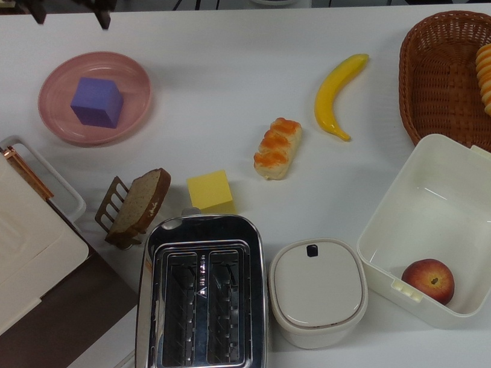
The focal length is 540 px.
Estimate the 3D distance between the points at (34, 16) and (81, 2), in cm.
9.4
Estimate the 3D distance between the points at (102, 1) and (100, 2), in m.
0.016
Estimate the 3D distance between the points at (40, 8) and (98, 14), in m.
0.094
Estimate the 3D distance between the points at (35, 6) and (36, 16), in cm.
1.4
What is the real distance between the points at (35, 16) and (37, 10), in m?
0.009
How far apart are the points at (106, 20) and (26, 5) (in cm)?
10.0
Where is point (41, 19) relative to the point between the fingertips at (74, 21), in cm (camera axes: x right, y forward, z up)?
-4.2, -0.8, 0.0
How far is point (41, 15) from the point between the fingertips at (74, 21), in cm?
4.3
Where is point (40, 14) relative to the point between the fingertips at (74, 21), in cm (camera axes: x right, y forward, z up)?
-4.2, -1.1, 0.5
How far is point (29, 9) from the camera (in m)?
0.722
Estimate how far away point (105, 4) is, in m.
0.697
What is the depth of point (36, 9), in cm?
73.3
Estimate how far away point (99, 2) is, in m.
0.706
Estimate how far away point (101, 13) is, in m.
0.723
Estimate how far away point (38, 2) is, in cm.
73.6
